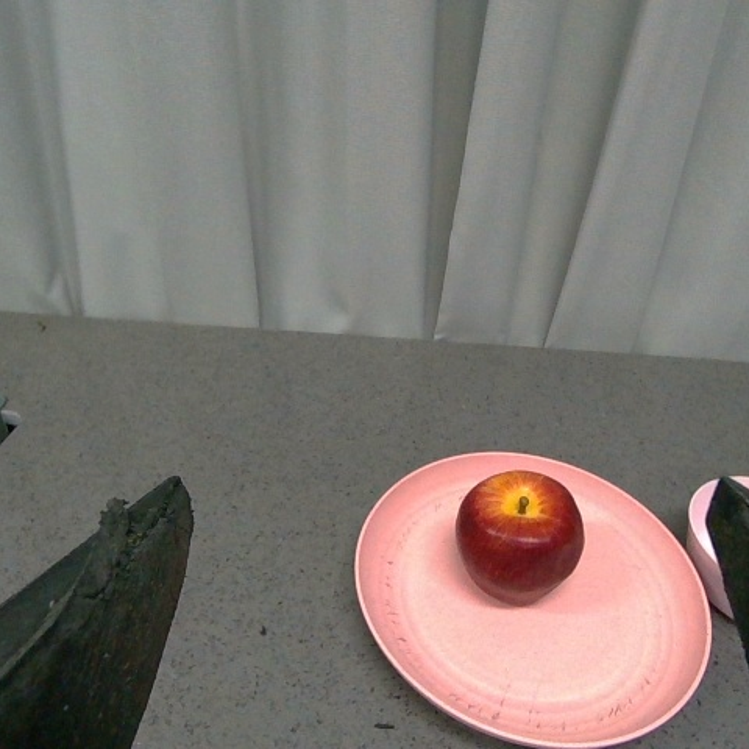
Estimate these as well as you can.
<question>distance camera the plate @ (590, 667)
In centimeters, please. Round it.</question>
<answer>37</answer>
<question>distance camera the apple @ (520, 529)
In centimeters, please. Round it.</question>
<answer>37</answer>
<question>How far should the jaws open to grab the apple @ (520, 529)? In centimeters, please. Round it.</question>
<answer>8</answer>
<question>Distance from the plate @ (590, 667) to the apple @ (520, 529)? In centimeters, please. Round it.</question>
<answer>9</answer>
